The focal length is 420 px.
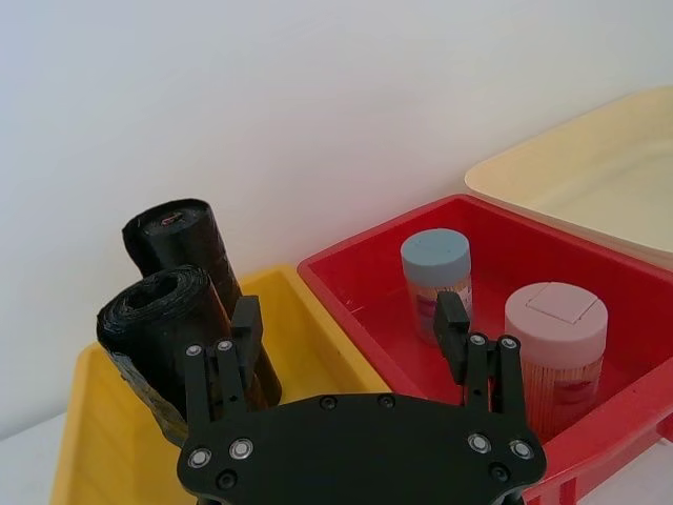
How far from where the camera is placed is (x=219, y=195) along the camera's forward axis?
345mm

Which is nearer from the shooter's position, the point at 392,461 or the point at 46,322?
the point at 392,461

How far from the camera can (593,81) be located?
489mm

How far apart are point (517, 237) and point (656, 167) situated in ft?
0.953

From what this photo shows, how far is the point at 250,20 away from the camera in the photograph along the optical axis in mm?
307

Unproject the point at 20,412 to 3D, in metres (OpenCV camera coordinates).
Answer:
(-0.271, 0.137, 0.352)

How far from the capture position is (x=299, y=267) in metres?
0.355

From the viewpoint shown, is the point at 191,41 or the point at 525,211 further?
the point at 525,211

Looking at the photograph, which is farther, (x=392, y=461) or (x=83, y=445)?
(x=83, y=445)

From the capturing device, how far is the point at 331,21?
333mm

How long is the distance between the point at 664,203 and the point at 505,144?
0.169 meters

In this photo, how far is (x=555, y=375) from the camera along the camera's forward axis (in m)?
0.216

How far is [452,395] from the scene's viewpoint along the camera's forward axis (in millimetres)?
286

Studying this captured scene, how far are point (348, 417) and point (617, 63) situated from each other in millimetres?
579

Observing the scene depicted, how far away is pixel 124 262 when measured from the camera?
13.13 inches

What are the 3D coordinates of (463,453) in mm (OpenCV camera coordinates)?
(33, 52, 106)

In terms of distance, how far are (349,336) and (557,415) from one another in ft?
0.420

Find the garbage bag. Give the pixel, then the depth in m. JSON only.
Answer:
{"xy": [159, 327], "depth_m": 0.155}
